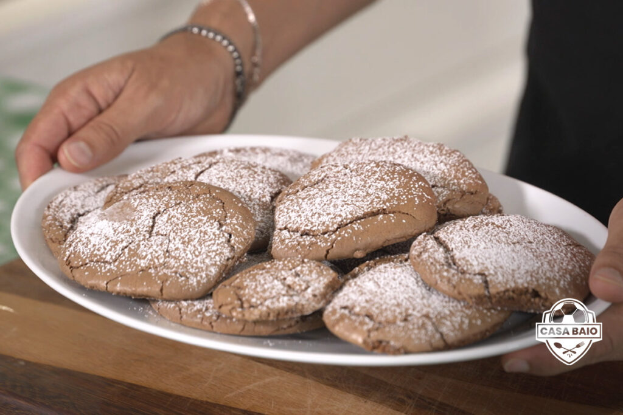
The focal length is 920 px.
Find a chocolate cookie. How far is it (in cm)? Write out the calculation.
Position in the image: (159, 241)
Edge pixels: (60, 262), (253, 223)
Size in the image = sqrt((253 - 60)**2 + (262 - 223)**2) = 197 px
Actual size ~ 9.5 cm
Distance from the camera = focal length * actual size / size in the image = 920 * 9.5 / 197 = 44.4 cm
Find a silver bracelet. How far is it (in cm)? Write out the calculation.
Position in the image: (233, 54)
Edge pixels: (196, 24), (244, 95)
Size in the image = sqrt((244 - 196)**2 + (95 - 24)**2) = 86 px
Actual size ~ 6.3 cm
Distance from the camera = focal length * actual size / size in the image = 920 * 6.3 / 86 = 67.4 cm
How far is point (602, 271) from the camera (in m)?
0.403
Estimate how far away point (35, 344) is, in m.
0.481
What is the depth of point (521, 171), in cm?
70.0
